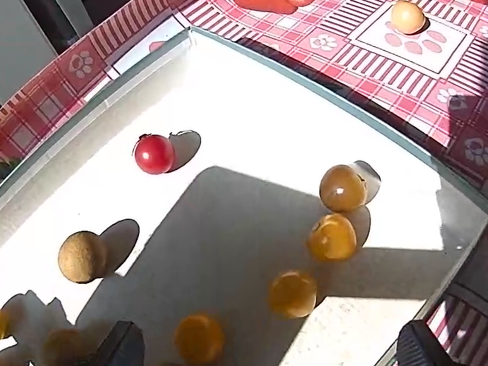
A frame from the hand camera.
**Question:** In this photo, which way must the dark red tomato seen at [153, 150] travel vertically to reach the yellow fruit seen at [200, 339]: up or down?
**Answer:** down

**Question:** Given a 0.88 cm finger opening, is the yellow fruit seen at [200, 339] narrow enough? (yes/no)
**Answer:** no

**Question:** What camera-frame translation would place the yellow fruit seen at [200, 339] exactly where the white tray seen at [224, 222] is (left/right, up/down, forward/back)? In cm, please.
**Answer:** right: 0.6 cm; up: 4.8 cm; forward: 4.1 cm

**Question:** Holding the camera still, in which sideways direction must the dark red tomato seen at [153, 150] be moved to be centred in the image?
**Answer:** right

